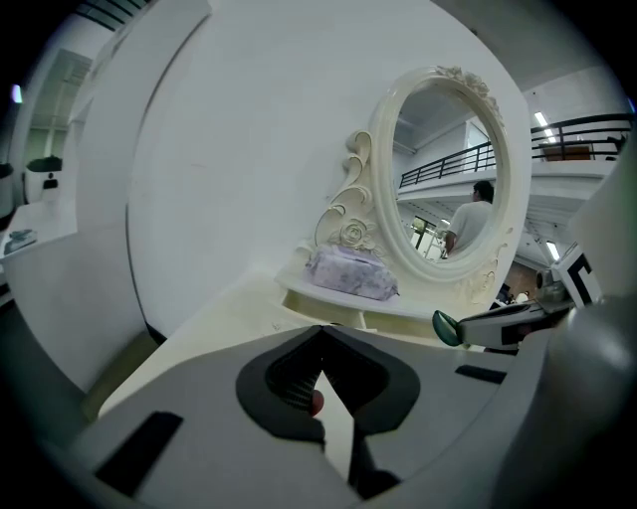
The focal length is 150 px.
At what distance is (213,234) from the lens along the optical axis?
0.39 metres

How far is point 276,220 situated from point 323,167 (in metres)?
0.18

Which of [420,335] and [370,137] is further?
[420,335]

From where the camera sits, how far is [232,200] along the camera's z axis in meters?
0.36

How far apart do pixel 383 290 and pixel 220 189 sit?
46.7 cm

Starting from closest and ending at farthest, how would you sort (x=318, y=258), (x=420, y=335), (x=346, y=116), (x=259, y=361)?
(x=259, y=361) < (x=318, y=258) < (x=346, y=116) < (x=420, y=335)

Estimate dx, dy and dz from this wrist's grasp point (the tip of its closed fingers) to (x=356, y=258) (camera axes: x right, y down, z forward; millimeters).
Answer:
(54, -44, 142)

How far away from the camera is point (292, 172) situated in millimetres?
336

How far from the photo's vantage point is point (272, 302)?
20.4 centimetres

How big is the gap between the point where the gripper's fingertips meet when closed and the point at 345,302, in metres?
0.14

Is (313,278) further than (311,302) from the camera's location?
No

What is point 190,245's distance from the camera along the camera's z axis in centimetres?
39.8

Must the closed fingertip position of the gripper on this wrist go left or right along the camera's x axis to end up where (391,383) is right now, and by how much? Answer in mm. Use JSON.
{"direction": "right", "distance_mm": 20}

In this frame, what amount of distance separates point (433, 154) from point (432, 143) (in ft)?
1.69

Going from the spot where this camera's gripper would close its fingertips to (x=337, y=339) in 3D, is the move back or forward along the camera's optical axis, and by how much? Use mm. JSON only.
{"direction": "back", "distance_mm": 25}

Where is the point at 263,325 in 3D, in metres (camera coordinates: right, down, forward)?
(-0.087, 0.111, 0.210)

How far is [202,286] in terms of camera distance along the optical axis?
0.44 meters

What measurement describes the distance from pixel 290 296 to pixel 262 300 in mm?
90

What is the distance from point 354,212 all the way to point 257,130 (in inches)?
12.84

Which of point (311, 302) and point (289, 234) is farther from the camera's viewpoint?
point (289, 234)

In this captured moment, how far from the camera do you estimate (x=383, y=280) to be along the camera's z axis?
25.2cm

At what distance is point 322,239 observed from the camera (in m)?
0.34

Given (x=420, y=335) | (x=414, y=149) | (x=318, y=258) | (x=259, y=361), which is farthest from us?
(x=414, y=149)

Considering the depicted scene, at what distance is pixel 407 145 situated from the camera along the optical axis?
4.54 meters

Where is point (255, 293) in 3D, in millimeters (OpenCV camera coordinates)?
(-147, 91, 318)

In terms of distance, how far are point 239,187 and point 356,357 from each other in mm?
428

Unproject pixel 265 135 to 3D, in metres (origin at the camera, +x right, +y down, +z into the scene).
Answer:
(-0.138, -0.298, 0.309)
